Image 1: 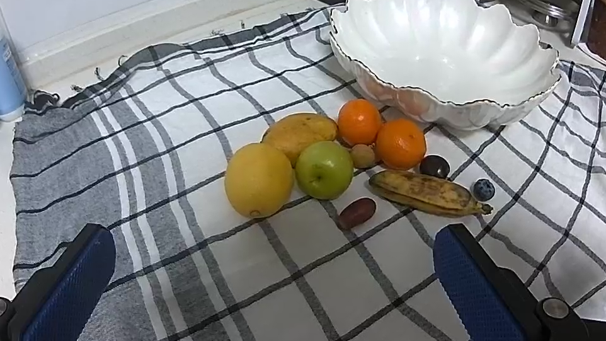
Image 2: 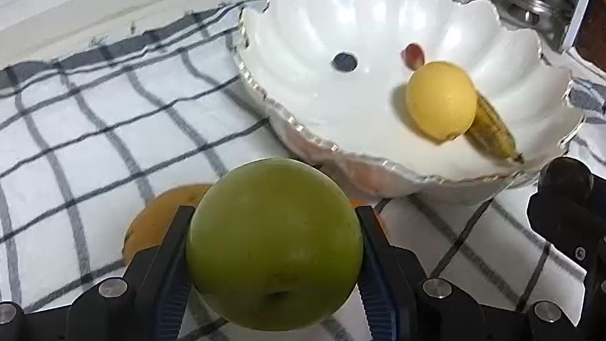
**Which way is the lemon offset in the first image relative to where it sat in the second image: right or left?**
left

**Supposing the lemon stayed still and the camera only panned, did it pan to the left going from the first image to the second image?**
yes

